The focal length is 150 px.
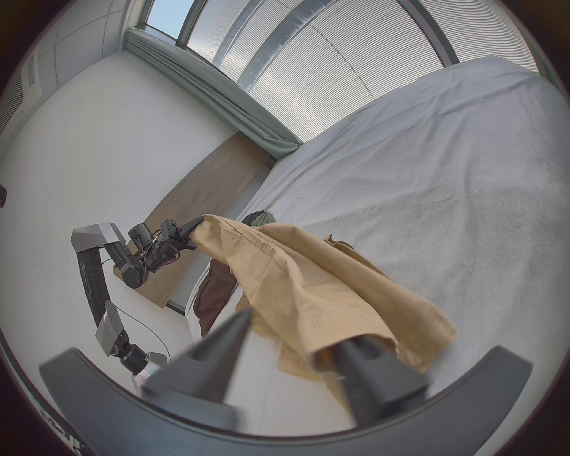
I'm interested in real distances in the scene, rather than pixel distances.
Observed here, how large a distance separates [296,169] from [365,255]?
656 mm

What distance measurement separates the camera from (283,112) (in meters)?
1.083

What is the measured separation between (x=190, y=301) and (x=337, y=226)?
0.872 m

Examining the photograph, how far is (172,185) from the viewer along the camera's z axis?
89.6 cm

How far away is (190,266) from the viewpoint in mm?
869

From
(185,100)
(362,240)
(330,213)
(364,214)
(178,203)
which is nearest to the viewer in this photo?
(362,240)

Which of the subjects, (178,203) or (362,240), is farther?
(178,203)

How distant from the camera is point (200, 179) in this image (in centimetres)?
99.8

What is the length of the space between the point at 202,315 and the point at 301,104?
1.445 m

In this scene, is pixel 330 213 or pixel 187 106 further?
pixel 187 106

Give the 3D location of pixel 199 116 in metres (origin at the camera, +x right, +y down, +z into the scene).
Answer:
(-0.762, -1.005, 1.083)

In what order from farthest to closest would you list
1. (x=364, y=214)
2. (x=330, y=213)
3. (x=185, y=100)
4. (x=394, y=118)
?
(x=185, y=100) > (x=394, y=118) > (x=330, y=213) > (x=364, y=214)

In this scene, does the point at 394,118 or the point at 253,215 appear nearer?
the point at 394,118

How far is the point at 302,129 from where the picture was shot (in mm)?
1158

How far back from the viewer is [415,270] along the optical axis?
149 millimetres

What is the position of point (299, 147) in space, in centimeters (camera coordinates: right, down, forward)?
(12.4, -64.8, 115.7)

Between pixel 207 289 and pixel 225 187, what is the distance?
0.813 meters

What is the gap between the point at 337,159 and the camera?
51.5cm

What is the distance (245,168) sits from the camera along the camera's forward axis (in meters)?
1.246

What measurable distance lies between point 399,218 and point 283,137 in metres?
1.263

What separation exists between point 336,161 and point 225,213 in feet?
2.802

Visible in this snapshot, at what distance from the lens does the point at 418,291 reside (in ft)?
0.436

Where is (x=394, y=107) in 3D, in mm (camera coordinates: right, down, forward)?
(457, -501, 446)
